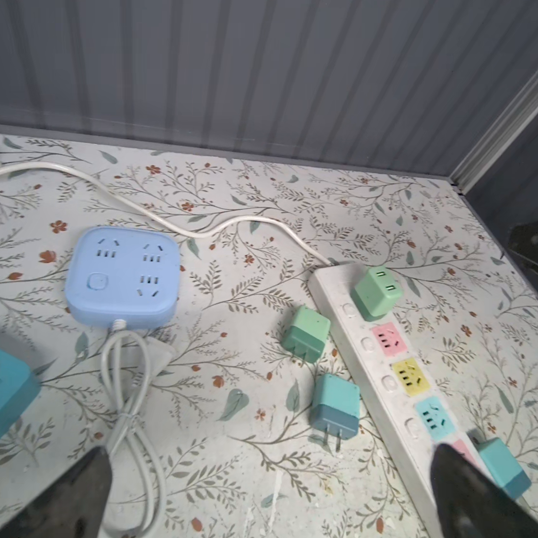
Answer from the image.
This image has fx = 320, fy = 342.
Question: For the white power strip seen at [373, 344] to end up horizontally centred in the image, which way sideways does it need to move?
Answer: left

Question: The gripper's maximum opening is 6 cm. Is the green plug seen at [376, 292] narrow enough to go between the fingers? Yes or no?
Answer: yes

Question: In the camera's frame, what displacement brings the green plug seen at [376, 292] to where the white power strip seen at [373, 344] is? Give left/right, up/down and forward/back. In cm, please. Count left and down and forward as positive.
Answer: 0.1, 5.2, 0.7

